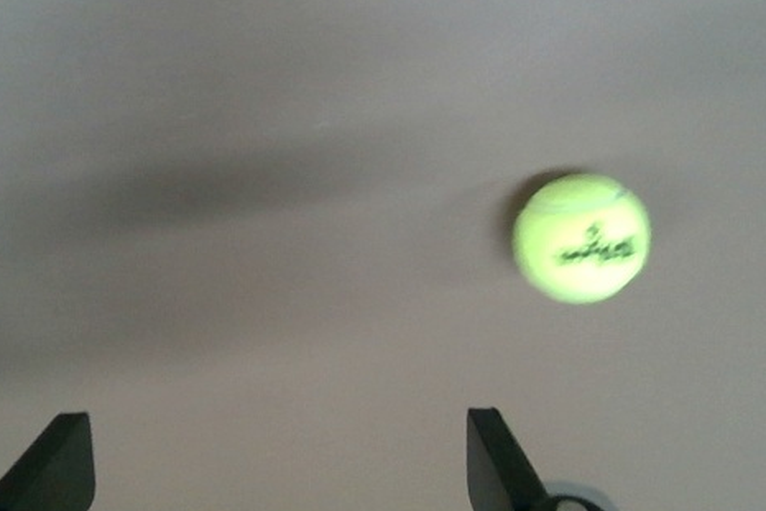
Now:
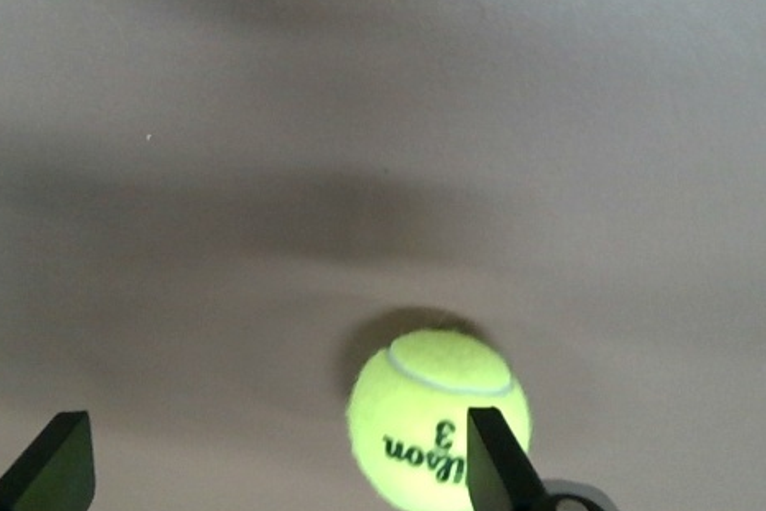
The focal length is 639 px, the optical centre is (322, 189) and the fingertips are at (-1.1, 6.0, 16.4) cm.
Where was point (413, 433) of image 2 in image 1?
[570, 244]
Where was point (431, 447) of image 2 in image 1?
[584, 249]
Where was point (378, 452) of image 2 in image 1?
[550, 266]
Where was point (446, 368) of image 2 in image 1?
[575, 197]
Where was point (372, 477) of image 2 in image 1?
[550, 285]
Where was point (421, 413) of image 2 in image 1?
[572, 229]
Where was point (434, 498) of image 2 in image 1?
[593, 283]
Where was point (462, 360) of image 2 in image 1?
[584, 188]
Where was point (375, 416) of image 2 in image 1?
[539, 246]
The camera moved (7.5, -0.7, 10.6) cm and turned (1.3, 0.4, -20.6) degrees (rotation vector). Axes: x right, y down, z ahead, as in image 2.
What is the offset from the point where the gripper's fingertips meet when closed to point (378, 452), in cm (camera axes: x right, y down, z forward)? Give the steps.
Same point in image 1: (550, 266)
Lens distortion: small
With the camera's turn undone = (550, 266) rotated by (-1.3, -0.4, 20.6) degrees = (502, 355)
Disparity in x = 502 - 378 = 124 px
Pixels from centre = 502 - 322 = 180 px
Depth = (focal length × move right - pixels from centre × move ahead) / disparity = (639 × 7.5 - 180 × 10.6) / 124 = (4792.5 - 1908) / 124 = 2884.5 / 124 = 23.3 cm
Right of the camera = (x - centre x) × depth / focal length = (378 - 322) × 23.3 / 639 = 2.0 cm
Down from the camera = (y - centre y) × depth / focal length = (452 - 189) × 23.3 / 639 = 9.6 cm
Offset = (right, down, depth) - fingertips = (2.0, 9.6, 23.3) - (-1.1, 6.0, 16.4) = (3.1, 3.6, 6.9) cm
If I closed now, would that point be between the fingertips? no
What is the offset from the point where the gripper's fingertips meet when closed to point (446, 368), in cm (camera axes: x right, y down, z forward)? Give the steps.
Same point in image 1: (575, 197)
Lens distortion: small
With the camera's turn undone = (575, 197) rotated by (-1.3, -0.4, 20.6) degrees = (549, 299)
Disparity in x = 549 - 446 = 103 px
Pixels from centre = 549 - 322 = 227 px
Depth = (focal length × move right - pixels from centre × move ahead) / disparity = (639 × 7.5 - 227 × 10.6) / 103 = (4792.5 - 2406.2) / 103 = 2386.3 / 103 = 23.2 cm
Right of the camera = (x - centre x) × depth / focal length = (446 - 322) × 23.2 / 639 = 4.5 cm
Down from the camera = (y - centre y) × depth / focal length = (368 - 189) × 23.2 / 639 = 6.5 cm
Offset = (right, down, depth) - fingertips = (4.5, 6.5, 23.2) - (-1.1, 6.0, 16.4) = (5.6, 0.5, 6.8) cm
If I closed now, would that point be between the fingertips? no
